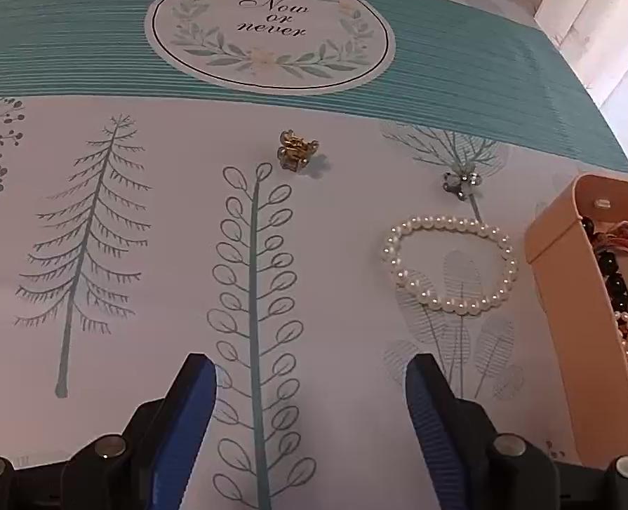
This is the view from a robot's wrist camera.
### Distance from camera: which is greater, the spot at (97, 461) or the spot at (99, 229)? Format: JSON
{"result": "spot at (99, 229)"}

### Is the spot at (162, 297) less than 14 cm from the camera? Format: JSON
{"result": false}

### Answer this for the image: the spot at (439, 336) closer to the camera than the spot at (194, 85)? Format: JSON
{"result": true}

### What is the depth value of the spot at (322, 398) in centimeters? Roughly is fine. Format: JSON
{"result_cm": 18}

### I want to know how far the spot at (162, 297) is from the spot at (322, 398). [centimeters] Roughly is fine. Format: JSON
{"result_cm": 8}

### I need the actual distance from the spot at (524, 429) to the spot at (439, 336), not the on-screen one. [centimeters] Roughly is fine. Format: JSON
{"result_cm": 7}

### What's the spatial distance between the spot at (99, 229) and the spot at (97, 461) in centimeters? Roughly is fine. Format: JSON
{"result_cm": 15}

